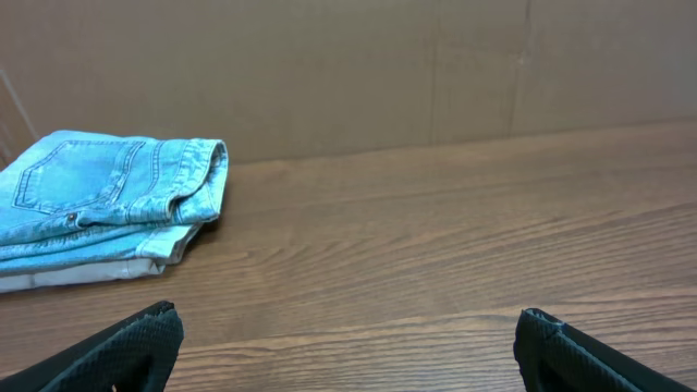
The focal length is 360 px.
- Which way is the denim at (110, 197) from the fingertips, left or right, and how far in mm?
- 269 mm left
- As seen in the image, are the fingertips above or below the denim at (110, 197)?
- below
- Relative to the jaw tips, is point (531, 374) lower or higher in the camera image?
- lower
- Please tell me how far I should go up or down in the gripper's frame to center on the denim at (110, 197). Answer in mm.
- 102 mm down
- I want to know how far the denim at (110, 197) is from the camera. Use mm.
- 394 mm
